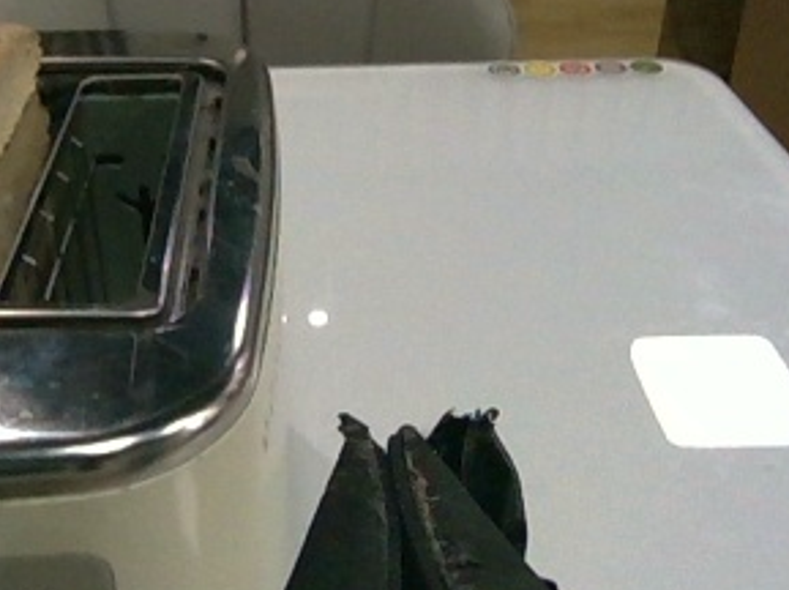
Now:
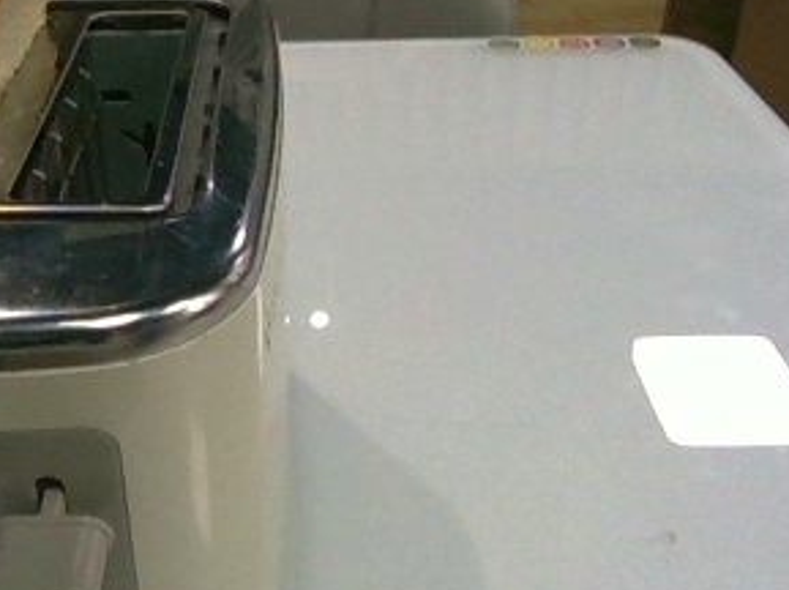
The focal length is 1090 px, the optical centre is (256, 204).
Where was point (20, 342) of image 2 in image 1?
[8, 470]
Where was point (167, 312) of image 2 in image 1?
[164, 433]
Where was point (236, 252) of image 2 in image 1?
[234, 357]
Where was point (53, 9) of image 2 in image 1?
[44, 73]
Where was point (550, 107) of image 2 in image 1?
[550, 137]
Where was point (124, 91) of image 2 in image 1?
[118, 155]
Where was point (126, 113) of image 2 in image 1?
[121, 177]
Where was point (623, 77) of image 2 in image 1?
[625, 105]
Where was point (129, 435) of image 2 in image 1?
[123, 560]
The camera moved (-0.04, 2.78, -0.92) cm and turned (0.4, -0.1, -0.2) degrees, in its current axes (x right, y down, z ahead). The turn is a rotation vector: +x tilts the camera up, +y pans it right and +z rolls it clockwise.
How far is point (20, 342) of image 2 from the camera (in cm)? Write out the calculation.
In image 1: (8, 470)
Lens distortion: small
With the camera's turn undone = (8, 470) rotated by (-0.4, 0.1, 0.2) degrees = (9, 477)
Shift in y = 477 − 342 = 135 px
Pixels from centre = 477 − 204 = 273 px
Depth = (focal length × move down − pixels from centre × move ahead) / shift = (1090 × 2.78 − 273 × (-0.92)) / 135 = (3030.2 − (-251.16)) / 135 = 3281.36 / 135 = 24.3 cm
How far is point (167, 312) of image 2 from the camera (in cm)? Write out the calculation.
In image 1: (164, 433)
Lens distortion: small
With the camera's turn undone = (164, 433) rotated by (-0.4, 0.1, 0.2) degrees = (165, 441)
Shift in y = 441 − 312 = 129 px
Pixels from centre = 441 − 204 = 237 px
Depth = (focal length × move down − pixels from centre × move ahead) / shift = (1090 × 2.78 − 237 × (-0.92)) / 129 = (3030.2 − (-218.04)) / 129 = 3248.24 / 129 = 25.2 cm
